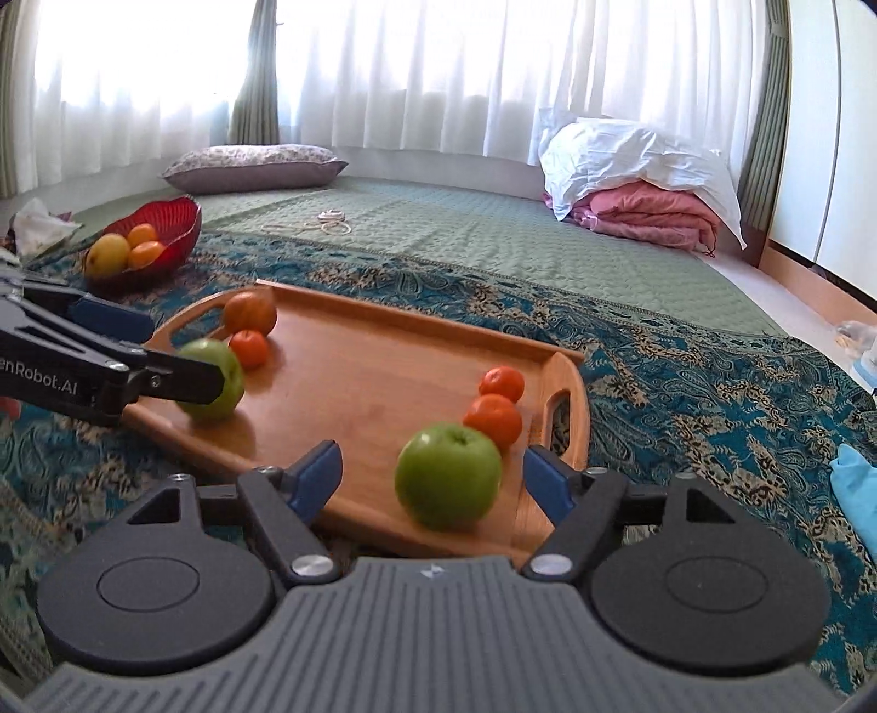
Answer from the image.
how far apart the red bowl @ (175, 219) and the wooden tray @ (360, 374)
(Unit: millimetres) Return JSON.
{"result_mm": 495}
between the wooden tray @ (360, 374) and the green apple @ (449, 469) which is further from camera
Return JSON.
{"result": "wooden tray"}
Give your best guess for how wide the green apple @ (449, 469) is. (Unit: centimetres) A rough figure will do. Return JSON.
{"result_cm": 5}
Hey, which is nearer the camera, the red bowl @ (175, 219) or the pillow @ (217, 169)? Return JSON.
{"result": "red bowl"}
